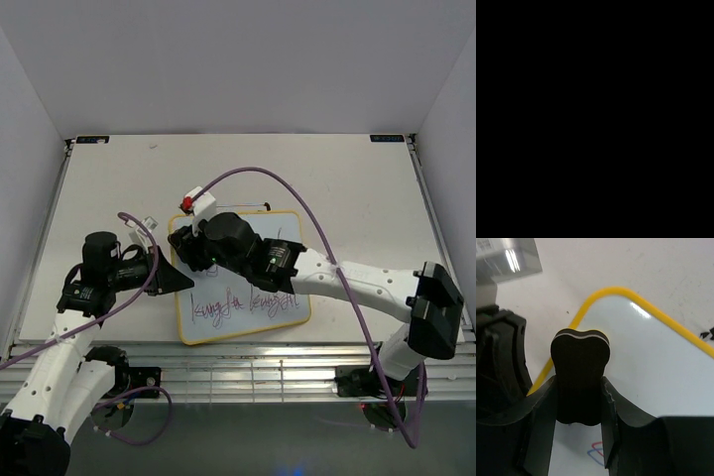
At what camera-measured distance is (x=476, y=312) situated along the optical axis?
0.13 metres

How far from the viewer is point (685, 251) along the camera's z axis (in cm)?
42.2

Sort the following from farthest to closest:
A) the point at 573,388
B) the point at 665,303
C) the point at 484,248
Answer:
the point at 665,303, the point at 573,388, the point at 484,248

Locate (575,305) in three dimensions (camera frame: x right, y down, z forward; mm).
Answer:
(-43, -109, 414)

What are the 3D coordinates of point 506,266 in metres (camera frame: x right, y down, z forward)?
(-0.047, -0.048, 0.101)

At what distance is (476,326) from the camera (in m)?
0.12

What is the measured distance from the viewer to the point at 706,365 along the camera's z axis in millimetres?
159

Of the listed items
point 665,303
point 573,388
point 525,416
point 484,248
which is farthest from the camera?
point 665,303

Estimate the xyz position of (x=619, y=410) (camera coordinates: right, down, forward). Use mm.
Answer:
(10, 24, 85)

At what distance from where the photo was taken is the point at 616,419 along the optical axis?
2.97 inches

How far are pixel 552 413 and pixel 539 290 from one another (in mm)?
379

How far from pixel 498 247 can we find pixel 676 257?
1.388ft

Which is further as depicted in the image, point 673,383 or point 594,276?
point 594,276

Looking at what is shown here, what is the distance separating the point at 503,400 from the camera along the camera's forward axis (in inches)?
5.53

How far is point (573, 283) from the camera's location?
43.1 cm

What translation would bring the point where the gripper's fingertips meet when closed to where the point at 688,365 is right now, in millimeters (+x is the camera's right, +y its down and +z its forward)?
(89, -12, 13)

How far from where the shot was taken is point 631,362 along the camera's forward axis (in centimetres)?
15.1

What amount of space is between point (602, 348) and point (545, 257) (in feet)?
1.39

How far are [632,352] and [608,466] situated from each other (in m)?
0.08

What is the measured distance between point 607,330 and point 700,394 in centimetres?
10.1

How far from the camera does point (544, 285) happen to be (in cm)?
43.7

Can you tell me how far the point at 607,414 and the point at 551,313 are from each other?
0.36 metres

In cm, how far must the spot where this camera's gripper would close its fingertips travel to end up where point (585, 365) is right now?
2.3

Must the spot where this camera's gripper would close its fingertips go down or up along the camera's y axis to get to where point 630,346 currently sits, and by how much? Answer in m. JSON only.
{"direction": "up", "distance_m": 0.026}

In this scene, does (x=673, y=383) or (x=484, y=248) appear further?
(x=673, y=383)

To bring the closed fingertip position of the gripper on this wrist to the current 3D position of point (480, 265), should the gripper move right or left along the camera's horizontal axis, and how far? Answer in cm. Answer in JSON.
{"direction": "left", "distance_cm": 5.0}

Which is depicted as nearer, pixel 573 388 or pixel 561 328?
pixel 573 388
